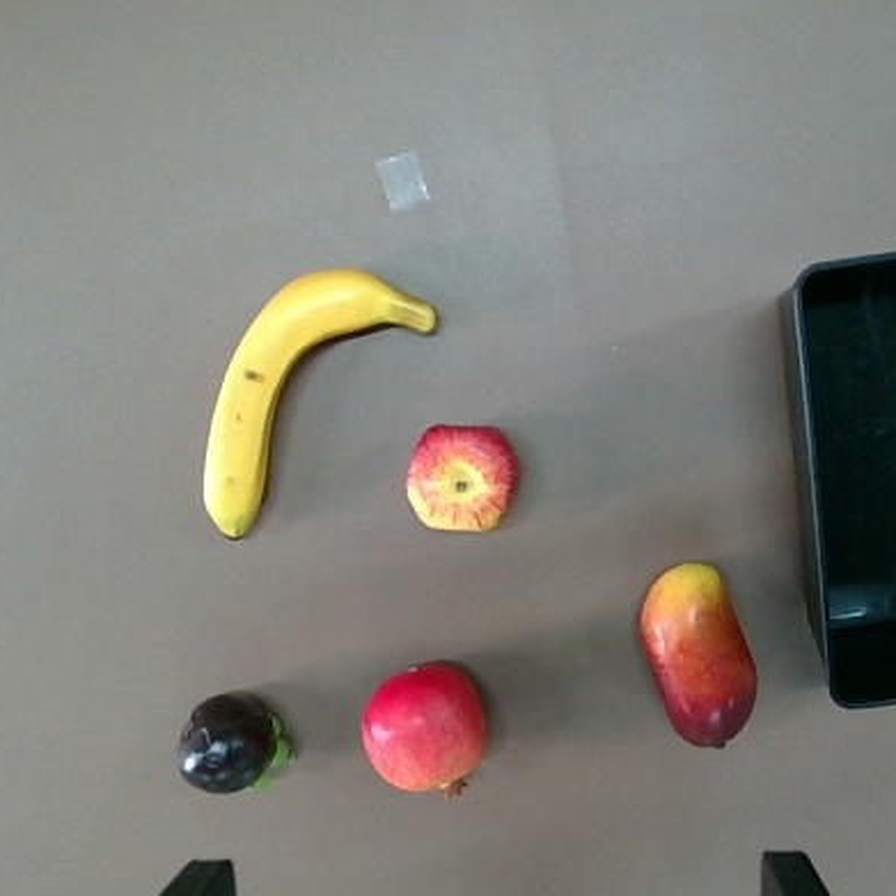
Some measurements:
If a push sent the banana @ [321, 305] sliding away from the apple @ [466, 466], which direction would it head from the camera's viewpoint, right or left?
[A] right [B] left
B
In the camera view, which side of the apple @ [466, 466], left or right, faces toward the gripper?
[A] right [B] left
A
